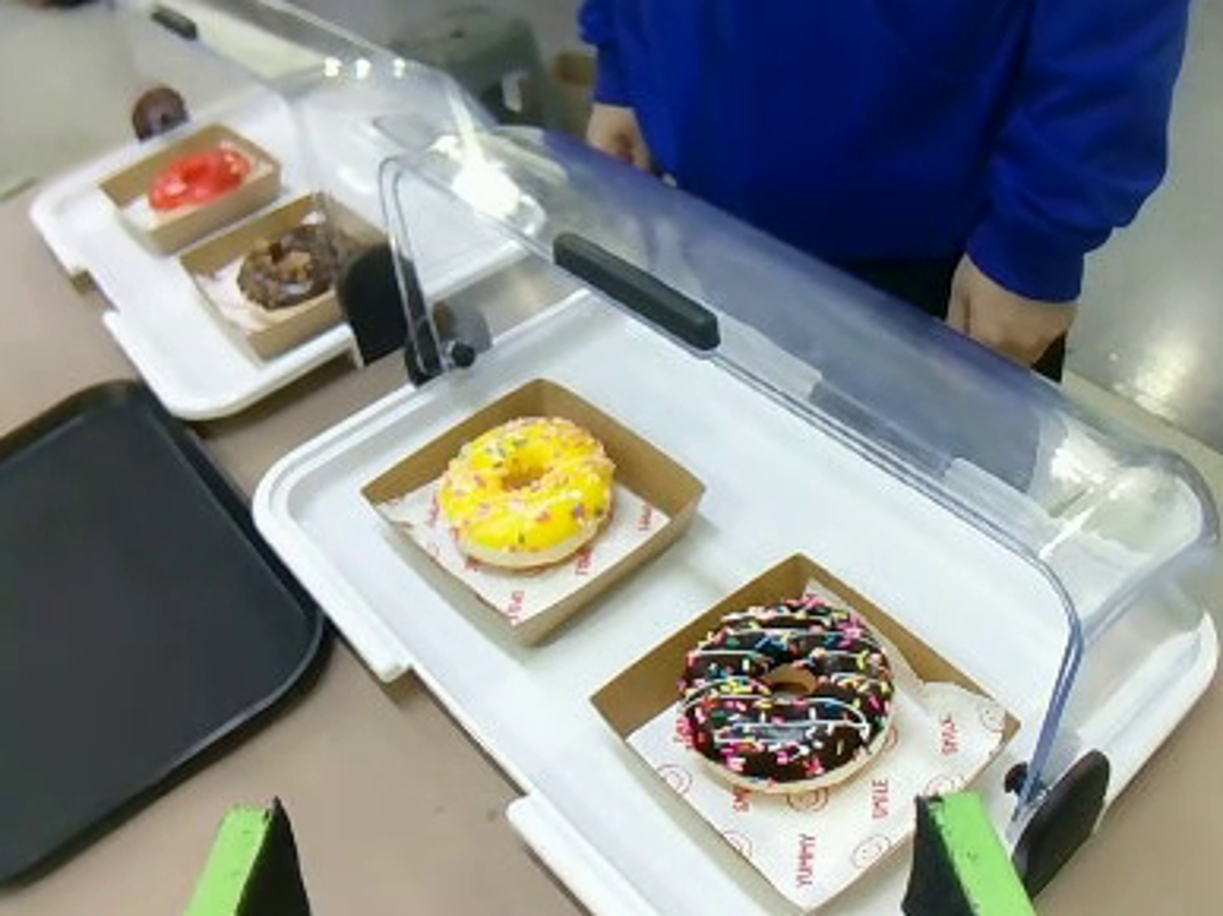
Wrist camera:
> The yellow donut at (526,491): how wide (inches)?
3.6
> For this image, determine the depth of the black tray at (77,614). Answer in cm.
59.8
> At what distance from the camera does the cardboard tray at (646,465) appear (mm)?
601
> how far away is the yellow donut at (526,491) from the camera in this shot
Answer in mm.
586
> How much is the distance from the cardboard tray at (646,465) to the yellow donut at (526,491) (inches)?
2.6
